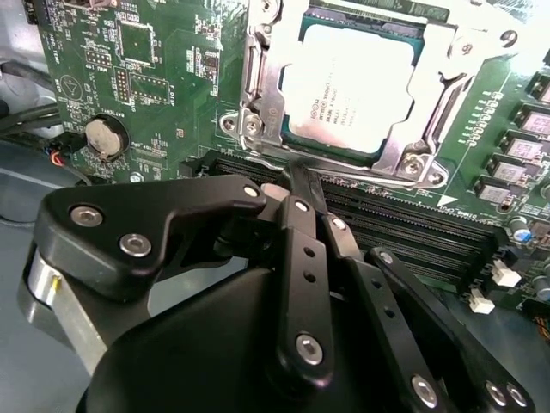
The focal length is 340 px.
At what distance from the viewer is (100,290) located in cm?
6.8

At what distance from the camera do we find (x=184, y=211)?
0.292 feet

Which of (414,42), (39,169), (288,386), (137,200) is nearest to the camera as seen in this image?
(288,386)

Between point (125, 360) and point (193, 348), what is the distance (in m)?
0.012

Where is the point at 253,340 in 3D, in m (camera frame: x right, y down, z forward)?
(-0.004, 0.028, 0.069)

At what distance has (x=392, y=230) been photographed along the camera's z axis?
0.166 meters

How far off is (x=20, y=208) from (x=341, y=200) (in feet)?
0.575

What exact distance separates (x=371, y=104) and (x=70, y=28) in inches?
5.42

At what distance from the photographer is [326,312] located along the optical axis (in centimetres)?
7.6

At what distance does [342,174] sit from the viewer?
0.512ft

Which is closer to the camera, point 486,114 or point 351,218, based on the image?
point 486,114

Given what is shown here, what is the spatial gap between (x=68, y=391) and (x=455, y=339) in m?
0.130

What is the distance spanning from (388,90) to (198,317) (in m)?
0.104

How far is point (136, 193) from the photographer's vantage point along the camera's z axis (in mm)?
86

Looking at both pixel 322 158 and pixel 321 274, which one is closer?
pixel 321 274

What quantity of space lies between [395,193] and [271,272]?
0.295 ft

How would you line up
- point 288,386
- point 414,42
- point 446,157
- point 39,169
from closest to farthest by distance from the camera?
point 288,386 → point 414,42 → point 446,157 → point 39,169

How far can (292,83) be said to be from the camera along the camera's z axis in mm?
133

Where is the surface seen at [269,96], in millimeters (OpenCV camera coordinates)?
(-2, -44, 139)

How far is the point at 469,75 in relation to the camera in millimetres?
119

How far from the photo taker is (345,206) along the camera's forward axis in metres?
0.165

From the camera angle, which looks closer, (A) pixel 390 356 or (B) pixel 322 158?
(A) pixel 390 356

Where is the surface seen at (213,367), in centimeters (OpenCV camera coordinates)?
(-1.1, 2.9, 6.0)
